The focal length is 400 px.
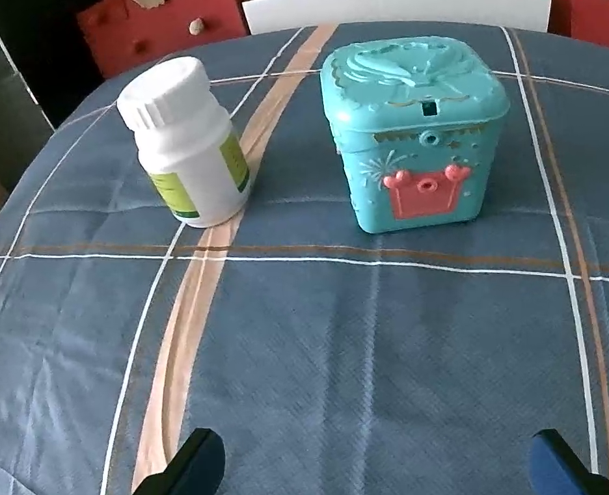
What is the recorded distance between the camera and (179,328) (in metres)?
0.21

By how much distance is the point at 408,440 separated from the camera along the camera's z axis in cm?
14.5

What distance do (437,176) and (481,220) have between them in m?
0.05

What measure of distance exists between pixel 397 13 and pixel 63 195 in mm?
430

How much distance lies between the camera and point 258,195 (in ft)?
0.85

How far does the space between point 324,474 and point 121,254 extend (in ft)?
0.66

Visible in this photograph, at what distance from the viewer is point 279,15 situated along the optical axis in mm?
490

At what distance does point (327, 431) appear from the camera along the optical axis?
0.16 m

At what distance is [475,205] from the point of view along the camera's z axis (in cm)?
19.8

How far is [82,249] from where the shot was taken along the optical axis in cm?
27.8

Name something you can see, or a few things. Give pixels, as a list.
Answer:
- red felt handbag [161,0]

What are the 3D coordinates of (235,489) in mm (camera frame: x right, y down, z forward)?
(-34, 102, 149)

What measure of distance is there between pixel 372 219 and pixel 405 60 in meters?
0.08

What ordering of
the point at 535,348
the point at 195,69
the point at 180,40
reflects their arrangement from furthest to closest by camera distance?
the point at 180,40 → the point at 195,69 → the point at 535,348

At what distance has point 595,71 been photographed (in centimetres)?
29.4

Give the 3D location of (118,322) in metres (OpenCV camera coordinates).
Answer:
(-0.116, 0.040, 0.225)

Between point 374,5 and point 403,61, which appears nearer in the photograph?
point 403,61

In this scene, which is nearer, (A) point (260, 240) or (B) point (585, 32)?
(A) point (260, 240)
